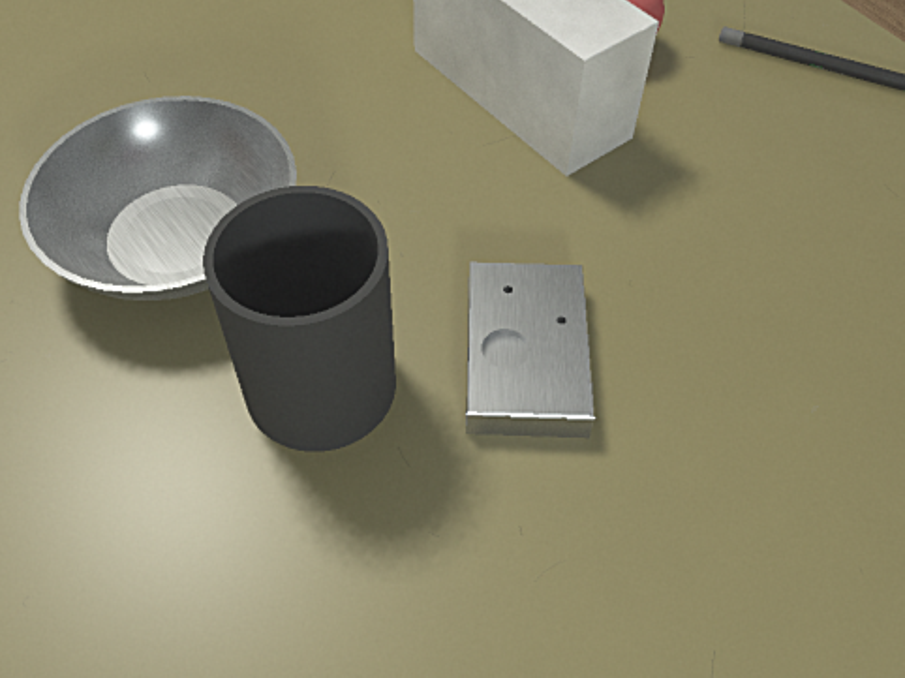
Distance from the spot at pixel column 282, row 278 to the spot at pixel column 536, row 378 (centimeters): 11.4
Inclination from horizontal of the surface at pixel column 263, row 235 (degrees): 90
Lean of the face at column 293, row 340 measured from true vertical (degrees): 0
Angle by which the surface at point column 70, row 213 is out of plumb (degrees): 41
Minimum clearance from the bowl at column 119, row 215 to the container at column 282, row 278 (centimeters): 1.9
